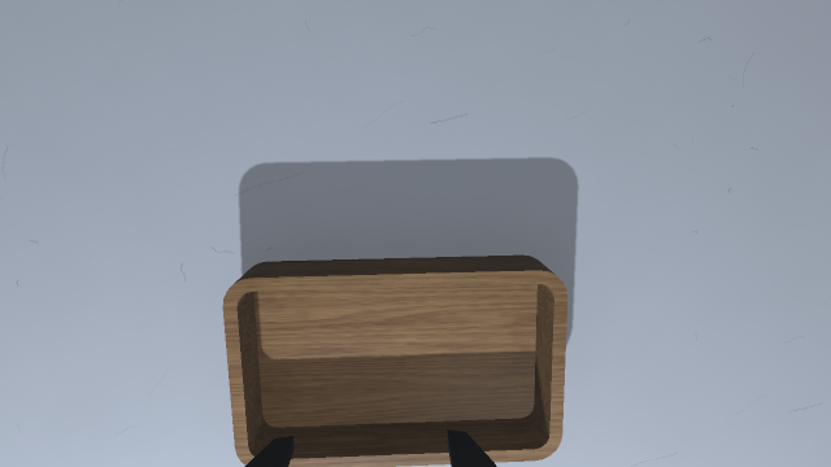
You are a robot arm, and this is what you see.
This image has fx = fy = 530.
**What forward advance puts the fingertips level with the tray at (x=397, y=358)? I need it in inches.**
About 4.2 in along the axis.

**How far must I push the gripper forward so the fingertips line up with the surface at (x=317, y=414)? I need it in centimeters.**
Looks like 10.7 cm.

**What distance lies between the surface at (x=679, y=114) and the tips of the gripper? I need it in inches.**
About 8.5 in straight-line.

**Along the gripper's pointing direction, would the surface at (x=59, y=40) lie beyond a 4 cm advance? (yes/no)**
yes

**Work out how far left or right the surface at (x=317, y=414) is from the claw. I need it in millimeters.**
Roughly 35 mm to the left.

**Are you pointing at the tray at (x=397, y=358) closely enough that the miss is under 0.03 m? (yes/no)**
yes

